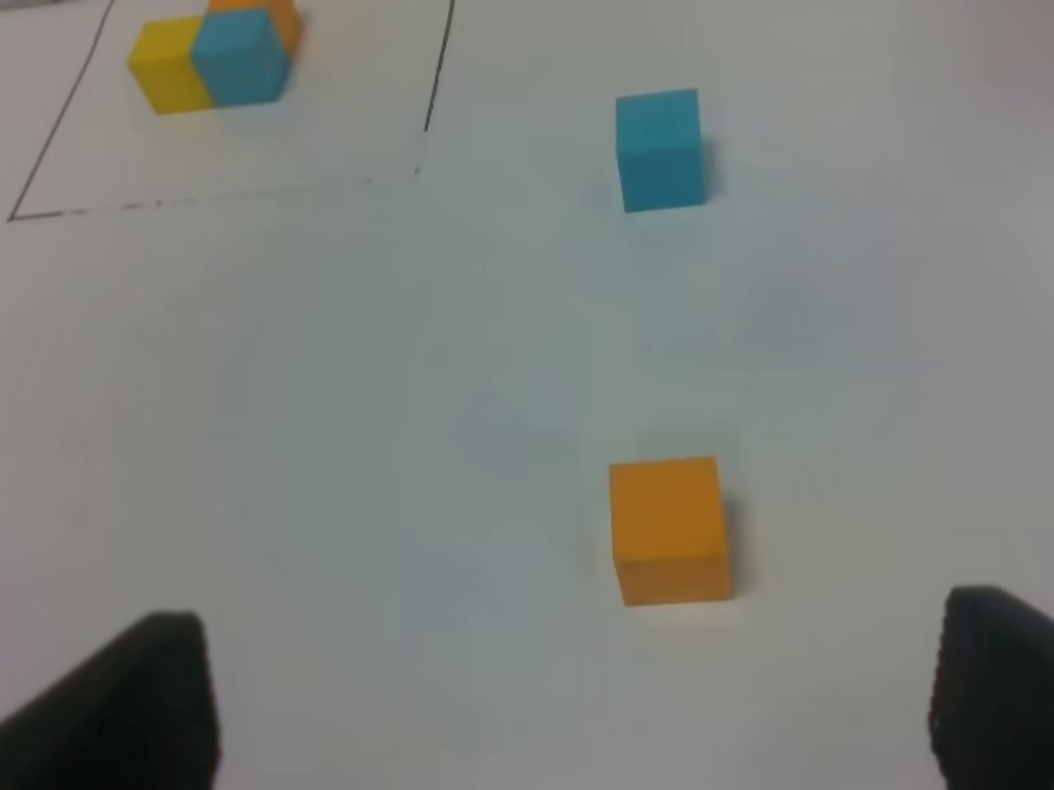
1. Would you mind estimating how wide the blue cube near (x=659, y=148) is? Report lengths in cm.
4.0 centimetres
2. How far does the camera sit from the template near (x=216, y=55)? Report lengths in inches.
23.4 inches
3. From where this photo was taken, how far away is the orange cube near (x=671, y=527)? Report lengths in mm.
354 millimetres
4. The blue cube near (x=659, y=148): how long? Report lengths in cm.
5.6 centimetres
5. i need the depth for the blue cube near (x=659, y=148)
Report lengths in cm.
46.8 centimetres
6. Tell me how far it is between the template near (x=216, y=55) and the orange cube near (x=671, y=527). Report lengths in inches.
16.5 inches
